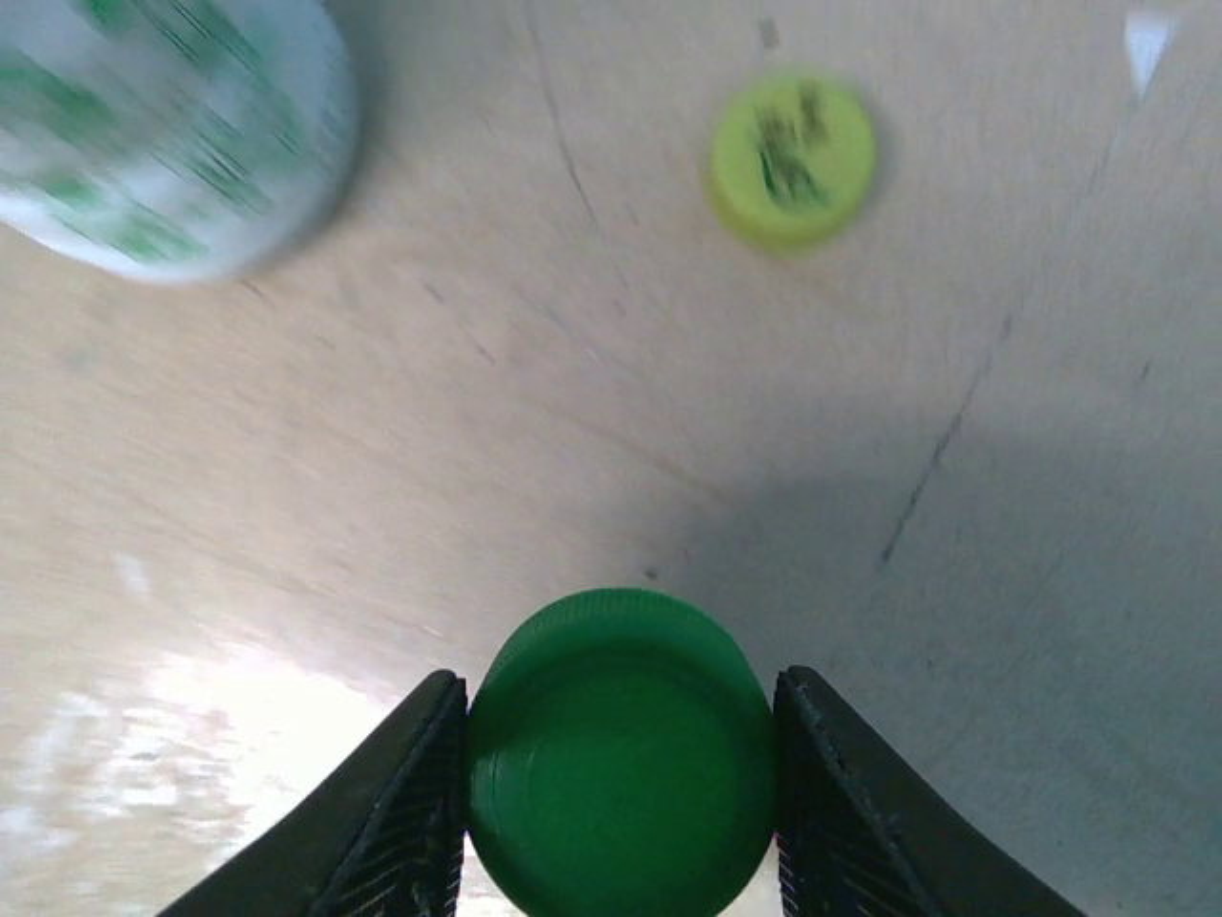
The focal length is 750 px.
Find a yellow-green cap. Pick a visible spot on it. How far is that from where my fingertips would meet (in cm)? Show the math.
Where the fingertips would meet: pixel (622, 709), depth ≈ 9.6 cm
Yellow-green cap: pixel (791, 170), depth ≈ 13.1 cm
Forward = object depth - fingertip depth = 13.1 - 9.6 = 3.5 cm
Right of the fingertips ≈ 3.0 cm
Down from the fingertips ≈ -8.2 cm
Total distance = sqrt(forward^2 + right^2 + down^2) = sqrt(3.5^2 + 3.0^2 + (-8.2)^2) = 9.4 cm
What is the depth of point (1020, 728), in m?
0.134
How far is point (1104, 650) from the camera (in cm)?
13.4
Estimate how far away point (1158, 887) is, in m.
0.131
